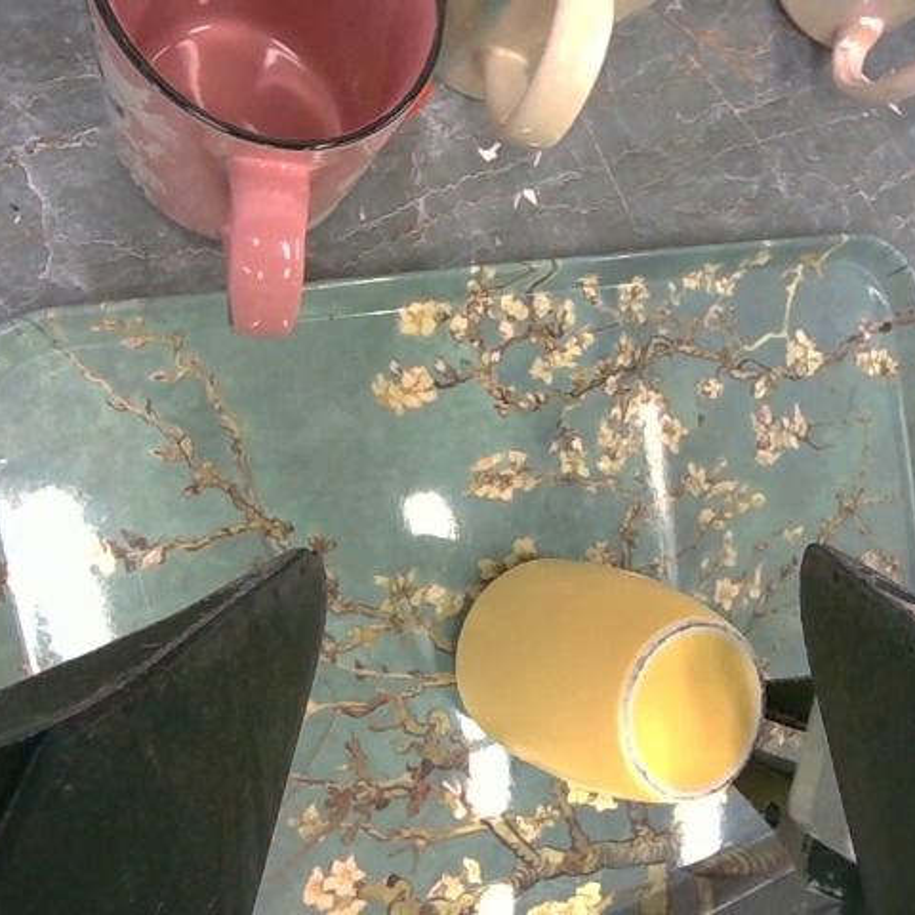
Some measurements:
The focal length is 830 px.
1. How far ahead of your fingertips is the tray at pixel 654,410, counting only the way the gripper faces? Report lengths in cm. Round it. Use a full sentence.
Projected onto the approach axis, the distance from the fingertips to the tray at pixel 654,410 comes to 18 cm.
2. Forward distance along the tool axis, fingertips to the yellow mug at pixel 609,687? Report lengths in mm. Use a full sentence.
The approach-axis offset between the TCP and the yellow mug at pixel 609,687 is 27 mm.
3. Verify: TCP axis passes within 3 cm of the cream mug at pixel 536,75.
Yes.
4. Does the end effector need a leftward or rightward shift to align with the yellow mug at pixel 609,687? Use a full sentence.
Relative to the end effector, the yellow mug at pixel 609,687 falls on the right.
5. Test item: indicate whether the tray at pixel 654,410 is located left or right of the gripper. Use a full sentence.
To reach the tray at pixel 654,410, the hand has to go right.
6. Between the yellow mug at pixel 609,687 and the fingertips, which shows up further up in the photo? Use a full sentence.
The fingertips are further up in the photo.
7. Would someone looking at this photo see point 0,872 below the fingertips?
Yes.
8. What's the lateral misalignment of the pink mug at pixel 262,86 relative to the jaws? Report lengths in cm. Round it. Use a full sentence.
The left/right gap between the gripper fingers and the pink mug at pixel 262,86 measures 11 cm to the left.
